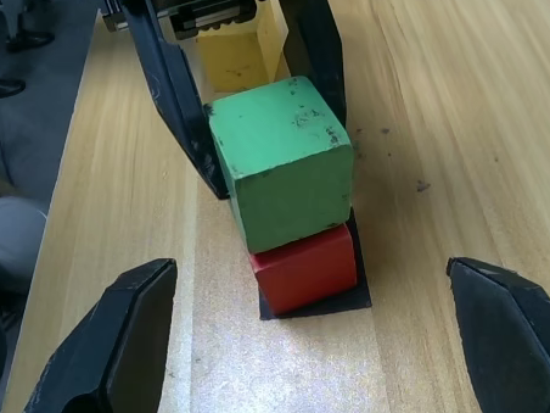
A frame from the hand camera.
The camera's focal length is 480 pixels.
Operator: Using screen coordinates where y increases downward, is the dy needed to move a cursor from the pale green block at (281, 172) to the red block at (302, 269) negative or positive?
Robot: Positive.
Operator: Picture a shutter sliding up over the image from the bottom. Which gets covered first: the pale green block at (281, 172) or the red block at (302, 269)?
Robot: The red block.
